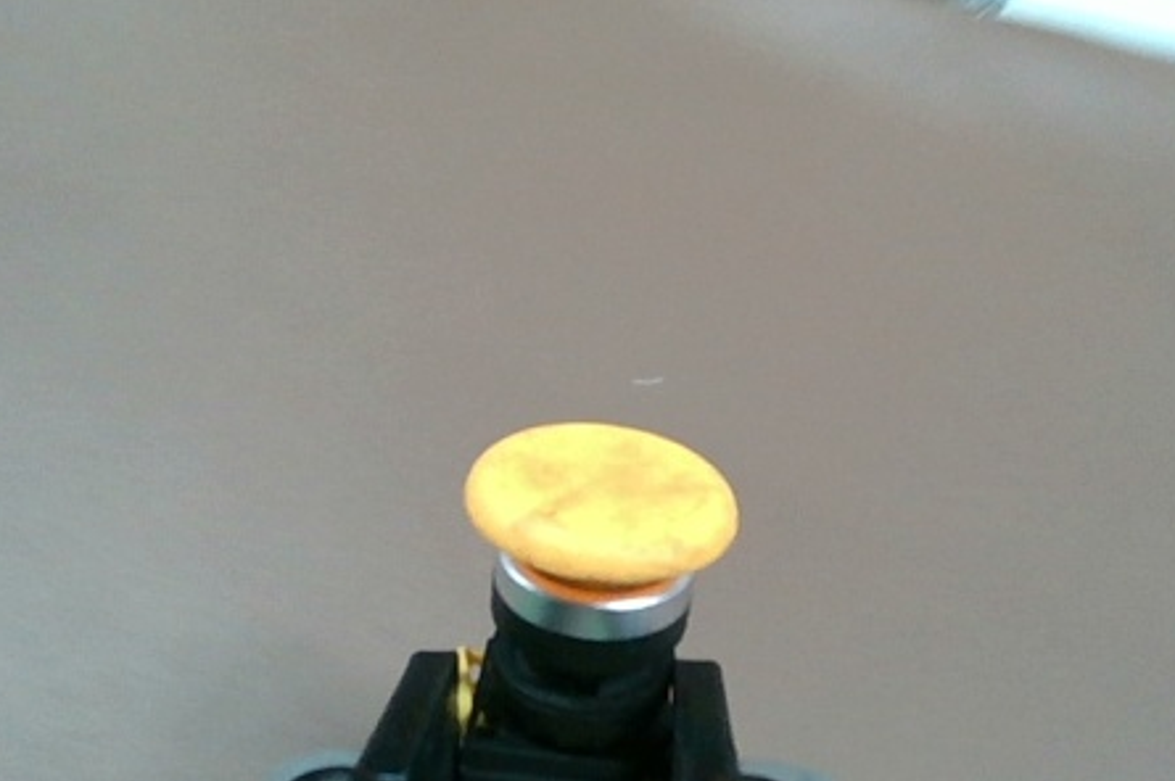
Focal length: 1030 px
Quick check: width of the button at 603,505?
~3.7 centimeters
